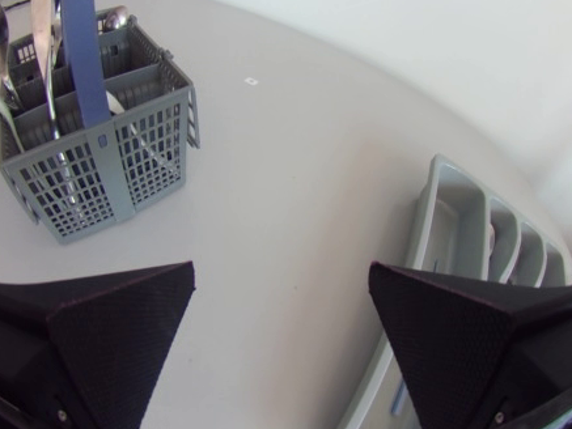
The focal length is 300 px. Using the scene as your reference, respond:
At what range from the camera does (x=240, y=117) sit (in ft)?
1.180

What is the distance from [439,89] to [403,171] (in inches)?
11.98

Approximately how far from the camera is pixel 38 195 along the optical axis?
15.5 centimetres

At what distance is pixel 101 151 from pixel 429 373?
0.206m

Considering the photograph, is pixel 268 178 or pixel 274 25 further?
pixel 274 25

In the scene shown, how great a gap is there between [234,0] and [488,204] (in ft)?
2.253

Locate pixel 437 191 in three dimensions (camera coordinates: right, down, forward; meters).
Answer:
(0.195, -0.027, 0.347)

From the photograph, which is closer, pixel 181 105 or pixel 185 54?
pixel 181 105

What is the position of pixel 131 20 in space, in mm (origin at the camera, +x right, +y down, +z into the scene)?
(-167, -204, 236)

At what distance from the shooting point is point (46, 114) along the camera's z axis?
162mm

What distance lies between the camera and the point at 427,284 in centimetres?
7.0

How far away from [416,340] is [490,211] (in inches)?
13.34

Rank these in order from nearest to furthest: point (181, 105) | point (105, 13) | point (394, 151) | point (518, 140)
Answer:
1. point (181, 105)
2. point (105, 13)
3. point (394, 151)
4. point (518, 140)

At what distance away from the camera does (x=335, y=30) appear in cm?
54.6

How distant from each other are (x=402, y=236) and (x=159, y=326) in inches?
11.64

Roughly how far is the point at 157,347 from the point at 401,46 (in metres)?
0.639

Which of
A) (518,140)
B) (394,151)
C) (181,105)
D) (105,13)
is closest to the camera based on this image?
(181,105)

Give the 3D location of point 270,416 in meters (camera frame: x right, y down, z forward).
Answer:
(-0.012, 0.157, 0.191)

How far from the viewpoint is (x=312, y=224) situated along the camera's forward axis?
299mm

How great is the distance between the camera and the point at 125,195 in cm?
21.6

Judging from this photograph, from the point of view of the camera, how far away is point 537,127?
459mm

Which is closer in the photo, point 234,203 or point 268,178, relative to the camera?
point 234,203

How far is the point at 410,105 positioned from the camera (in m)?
0.501
